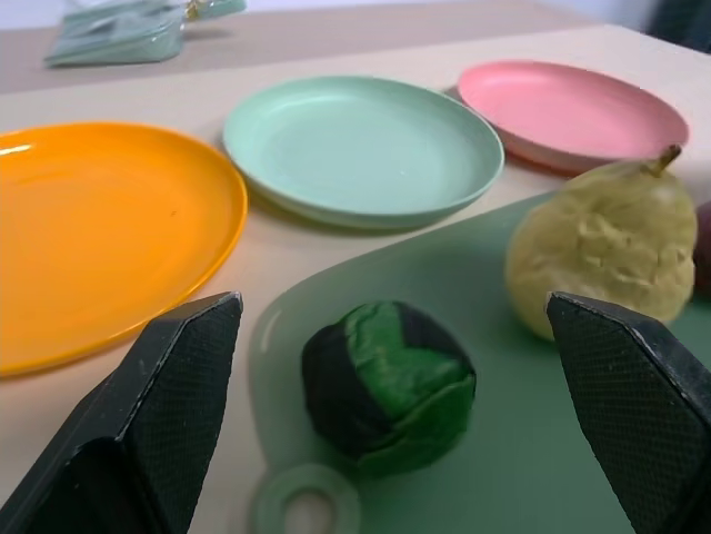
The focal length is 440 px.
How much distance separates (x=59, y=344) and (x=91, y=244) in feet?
0.233

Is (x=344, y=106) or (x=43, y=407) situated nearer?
(x=43, y=407)

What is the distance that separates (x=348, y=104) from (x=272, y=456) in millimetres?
309

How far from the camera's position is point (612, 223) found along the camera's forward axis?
0.531ft

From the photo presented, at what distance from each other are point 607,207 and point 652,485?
12.1 centimetres

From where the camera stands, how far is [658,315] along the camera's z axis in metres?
0.174

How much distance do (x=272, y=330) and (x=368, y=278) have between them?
0.059m

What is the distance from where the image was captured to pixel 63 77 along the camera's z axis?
41.6 cm

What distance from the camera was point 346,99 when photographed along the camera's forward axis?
387mm

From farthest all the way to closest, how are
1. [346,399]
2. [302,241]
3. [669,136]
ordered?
[669,136], [302,241], [346,399]

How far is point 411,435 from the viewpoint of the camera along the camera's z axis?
0.426 feet

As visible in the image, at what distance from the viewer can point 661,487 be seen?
64mm

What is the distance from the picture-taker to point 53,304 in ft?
0.673

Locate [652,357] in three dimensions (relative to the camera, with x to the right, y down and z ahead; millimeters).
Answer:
(45, 14, 66)

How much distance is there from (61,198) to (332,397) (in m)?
0.231

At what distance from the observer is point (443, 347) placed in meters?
0.143

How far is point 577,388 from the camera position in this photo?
0.089 metres

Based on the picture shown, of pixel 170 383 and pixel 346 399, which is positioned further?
pixel 346 399

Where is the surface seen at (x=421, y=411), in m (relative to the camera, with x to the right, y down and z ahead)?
(0.019, 0.042, 0.129)

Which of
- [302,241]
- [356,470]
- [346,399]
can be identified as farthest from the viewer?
[302,241]

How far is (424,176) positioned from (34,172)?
0.259m

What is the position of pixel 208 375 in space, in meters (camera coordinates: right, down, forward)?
(-0.027, 0.020, 0.080)

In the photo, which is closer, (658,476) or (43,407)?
(658,476)
